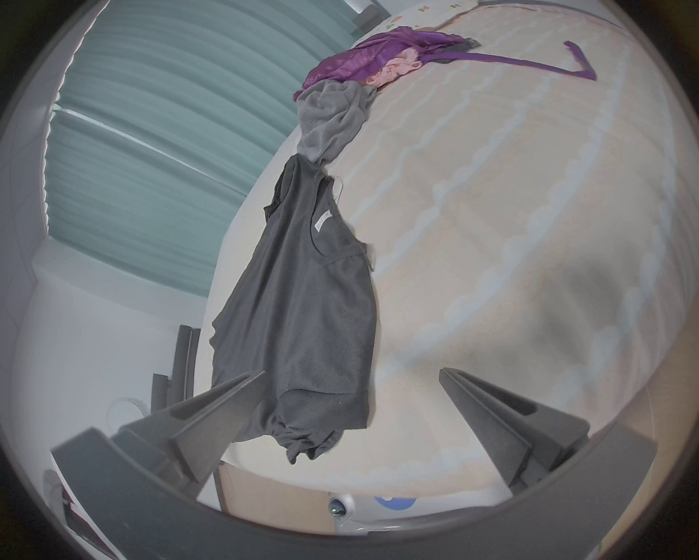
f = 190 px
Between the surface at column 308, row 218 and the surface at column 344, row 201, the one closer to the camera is the surface at column 344, row 201.
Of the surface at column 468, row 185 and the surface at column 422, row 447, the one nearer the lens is the surface at column 422, row 447.
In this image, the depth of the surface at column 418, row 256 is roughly 14 cm.
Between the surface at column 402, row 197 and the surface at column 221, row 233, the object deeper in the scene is the surface at column 221, row 233.
